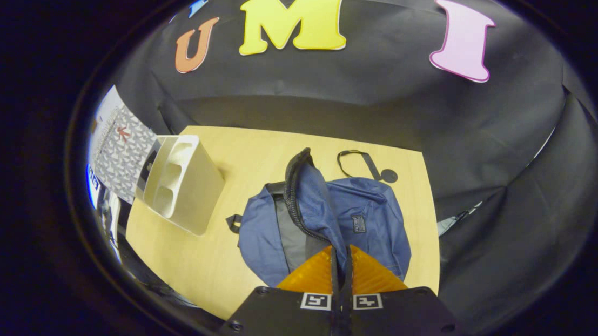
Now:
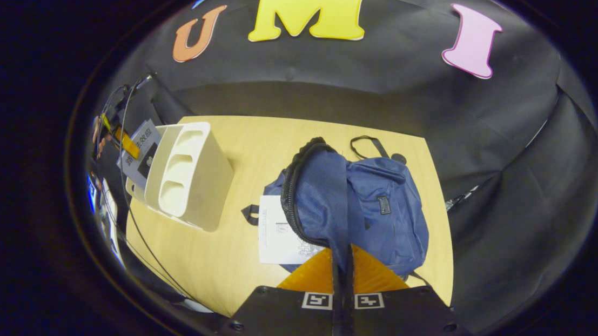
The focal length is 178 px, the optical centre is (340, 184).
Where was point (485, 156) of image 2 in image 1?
[488, 170]
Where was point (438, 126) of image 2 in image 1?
[435, 138]
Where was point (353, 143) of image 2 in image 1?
[341, 158]
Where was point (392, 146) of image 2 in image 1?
[384, 161]
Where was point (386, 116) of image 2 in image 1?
[377, 129]
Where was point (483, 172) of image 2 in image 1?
[486, 187]
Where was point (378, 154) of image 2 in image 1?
[366, 171]
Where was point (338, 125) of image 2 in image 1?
[329, 138]
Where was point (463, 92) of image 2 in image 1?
[459, 98]
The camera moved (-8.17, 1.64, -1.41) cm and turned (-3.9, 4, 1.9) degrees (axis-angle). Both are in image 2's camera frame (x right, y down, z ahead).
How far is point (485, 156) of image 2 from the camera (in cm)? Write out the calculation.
Match in image 1: (488, 170)
Lens distortion: too large to triangulate
Estimated depth ≈ 54.8 cm
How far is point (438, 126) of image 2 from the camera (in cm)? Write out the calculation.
Match in image 1: (435, 138)
Lens distortion: too large to triangulate
Estimated depth ≈ 54.8 cm
